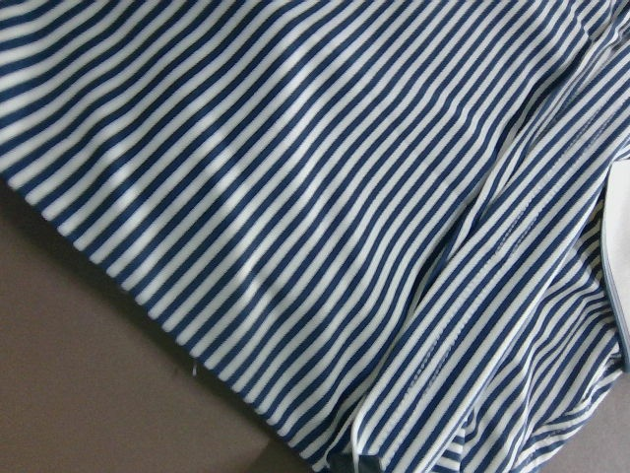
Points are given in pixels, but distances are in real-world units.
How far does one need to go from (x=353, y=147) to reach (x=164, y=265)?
88mm

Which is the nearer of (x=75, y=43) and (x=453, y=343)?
(x=75, y=43)

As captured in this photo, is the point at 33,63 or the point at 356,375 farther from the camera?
the point at 356,375

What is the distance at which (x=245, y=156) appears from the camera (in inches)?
6.61

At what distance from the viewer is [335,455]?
6.58 inches

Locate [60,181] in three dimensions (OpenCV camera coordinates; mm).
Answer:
(-83, -17, 148)

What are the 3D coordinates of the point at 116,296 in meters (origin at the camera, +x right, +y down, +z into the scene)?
(-0.067, 0.021, 0.153)

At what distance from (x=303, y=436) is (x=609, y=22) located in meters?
0.26

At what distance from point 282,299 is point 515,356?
0.11 m

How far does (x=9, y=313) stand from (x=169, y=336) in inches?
1.93

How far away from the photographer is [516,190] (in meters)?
0.21

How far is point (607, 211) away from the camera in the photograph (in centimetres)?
22.1

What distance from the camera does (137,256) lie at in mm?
152

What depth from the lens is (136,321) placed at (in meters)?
0.15

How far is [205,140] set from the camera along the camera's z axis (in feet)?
0.54

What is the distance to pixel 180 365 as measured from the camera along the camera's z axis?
15.9 cm

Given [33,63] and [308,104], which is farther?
[308,104]

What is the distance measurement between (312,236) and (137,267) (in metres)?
0.06

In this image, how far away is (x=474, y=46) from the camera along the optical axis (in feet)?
0.70

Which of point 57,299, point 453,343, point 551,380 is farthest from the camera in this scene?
point 551,380

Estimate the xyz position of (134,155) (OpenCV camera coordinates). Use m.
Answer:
(-0.062, -0.027, 0.156)

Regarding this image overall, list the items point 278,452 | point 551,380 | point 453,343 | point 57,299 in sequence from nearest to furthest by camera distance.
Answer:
1. point 57,299
2. point 278,452
3. point 453,343
4. point 551,380

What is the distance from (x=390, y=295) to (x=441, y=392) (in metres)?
0.04
